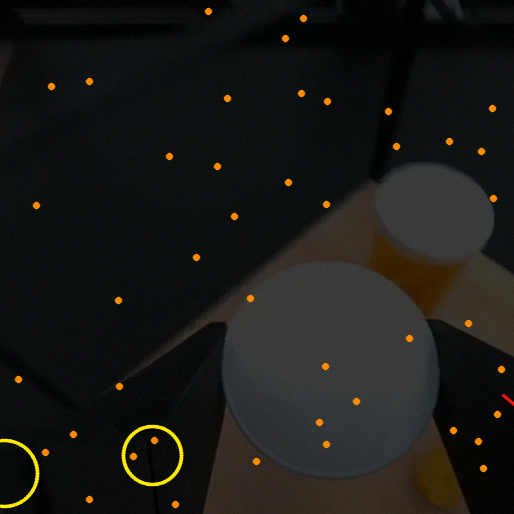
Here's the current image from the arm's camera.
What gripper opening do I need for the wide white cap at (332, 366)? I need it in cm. 4.4
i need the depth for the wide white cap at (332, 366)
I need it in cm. 9.1
